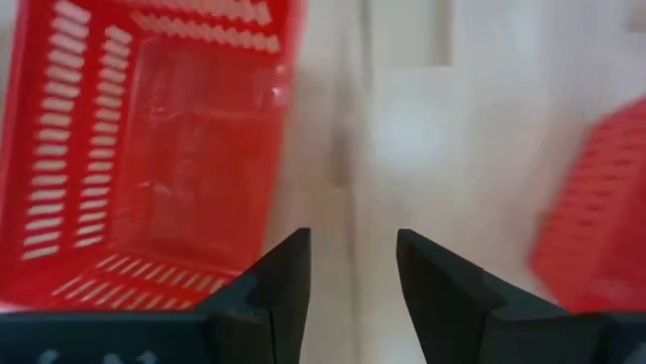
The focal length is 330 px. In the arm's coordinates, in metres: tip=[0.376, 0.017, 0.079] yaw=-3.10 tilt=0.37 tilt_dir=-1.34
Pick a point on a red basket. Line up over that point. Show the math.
Red basket: at (148, 100)
Going straight down, the gripper lands at: (354, 220)
Gap right in the picture ≈ -0.120 m
Gap up in the picture ≈ 0.071 m
Picture right, in the arm's axes = (cos(yaw), sin(yaw)) = (cos(-3.10), sin(-3.10)) = (-0.999, -0.042)
Picture up, in the arm's axes = (-sin(yaw), cos(yaw)) = (0.042, -0.999)
Move = gap right · picture right + gap up · picture up = -0.120 · (-0.999, -0.042) + 0.071 · (0.042, -0.999) = (0.123, -0.066) m
New position = tip + move = (0.376, 0.017) + (0.123, -0.066) = (0.499, -0.049) m
Distance to move = √(0.123² + (-0.066)²) = 0.140 m
Lined up before moving (within 0.02 m)? 0.140 ≥ 0.02, so no
